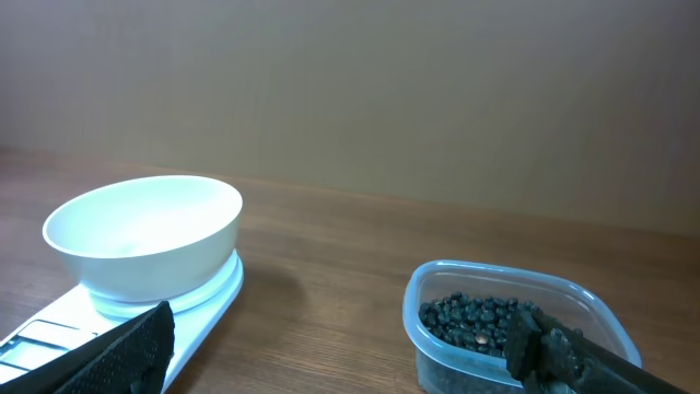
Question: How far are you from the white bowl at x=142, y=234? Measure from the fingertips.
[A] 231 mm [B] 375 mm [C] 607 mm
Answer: B

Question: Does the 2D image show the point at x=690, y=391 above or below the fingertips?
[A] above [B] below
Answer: B

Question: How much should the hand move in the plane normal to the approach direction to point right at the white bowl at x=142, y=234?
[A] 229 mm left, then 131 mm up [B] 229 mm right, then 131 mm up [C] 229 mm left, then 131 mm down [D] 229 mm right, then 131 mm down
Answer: C

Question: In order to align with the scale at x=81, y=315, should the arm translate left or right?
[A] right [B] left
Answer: B

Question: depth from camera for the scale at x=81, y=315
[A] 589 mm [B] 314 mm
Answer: B

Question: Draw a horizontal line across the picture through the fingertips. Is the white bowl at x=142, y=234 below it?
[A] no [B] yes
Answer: A

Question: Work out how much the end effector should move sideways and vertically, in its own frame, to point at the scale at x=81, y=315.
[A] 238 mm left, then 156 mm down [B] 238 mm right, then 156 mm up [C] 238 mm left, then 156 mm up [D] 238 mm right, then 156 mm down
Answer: A

